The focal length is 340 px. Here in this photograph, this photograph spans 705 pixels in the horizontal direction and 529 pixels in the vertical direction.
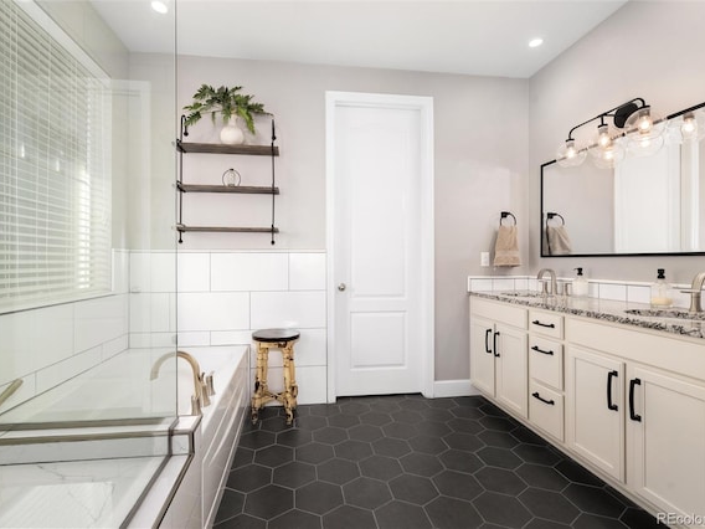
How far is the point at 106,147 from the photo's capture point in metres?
0.91

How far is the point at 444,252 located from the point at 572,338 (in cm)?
118

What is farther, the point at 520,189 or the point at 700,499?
the point at 520,189

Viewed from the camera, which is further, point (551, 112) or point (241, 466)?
point (551, 112)

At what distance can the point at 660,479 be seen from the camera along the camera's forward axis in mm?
1362

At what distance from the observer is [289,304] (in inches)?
102

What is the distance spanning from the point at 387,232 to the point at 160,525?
2287mm

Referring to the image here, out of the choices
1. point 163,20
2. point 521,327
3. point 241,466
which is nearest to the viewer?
point 163,20

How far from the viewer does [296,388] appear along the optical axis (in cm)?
239

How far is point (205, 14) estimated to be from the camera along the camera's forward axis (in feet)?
6.91

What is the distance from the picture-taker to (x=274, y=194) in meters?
2.54

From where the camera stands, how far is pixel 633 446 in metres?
1.47

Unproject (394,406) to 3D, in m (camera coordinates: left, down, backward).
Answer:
(-0.31, 1.08, -2.58)

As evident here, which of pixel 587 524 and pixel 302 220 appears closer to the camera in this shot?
pixel 587 524

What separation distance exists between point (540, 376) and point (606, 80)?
1937mm

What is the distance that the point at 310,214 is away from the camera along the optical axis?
2614 mm

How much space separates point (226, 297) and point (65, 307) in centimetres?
172

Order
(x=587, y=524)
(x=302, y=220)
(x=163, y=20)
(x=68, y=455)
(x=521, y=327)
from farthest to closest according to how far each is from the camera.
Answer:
(x=302, y=220), (x=521, y=327), (x=587, y=524), (x=163, y=20), (x=68, y=455)

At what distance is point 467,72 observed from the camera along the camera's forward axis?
2.81 metres

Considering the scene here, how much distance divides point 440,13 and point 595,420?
2.44 meters

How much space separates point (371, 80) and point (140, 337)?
99.4 inches

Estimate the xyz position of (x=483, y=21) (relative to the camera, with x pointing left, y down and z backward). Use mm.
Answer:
(-844, -1573, -2228)

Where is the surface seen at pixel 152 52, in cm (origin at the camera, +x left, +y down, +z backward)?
(65, -69, -107)
